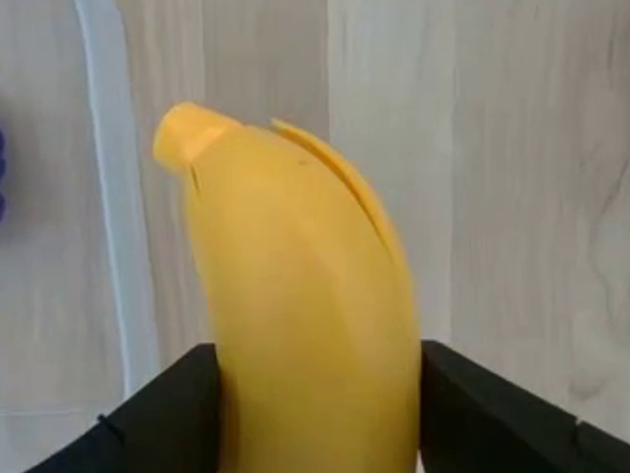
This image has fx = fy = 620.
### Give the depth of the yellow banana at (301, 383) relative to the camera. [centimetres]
8.7 cm

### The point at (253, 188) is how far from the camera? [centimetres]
9.1 cm

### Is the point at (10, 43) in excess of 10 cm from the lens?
yes

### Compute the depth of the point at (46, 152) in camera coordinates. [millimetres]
242 mm

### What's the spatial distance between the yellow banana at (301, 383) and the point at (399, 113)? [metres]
0.172 m

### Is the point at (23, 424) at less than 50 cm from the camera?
yes

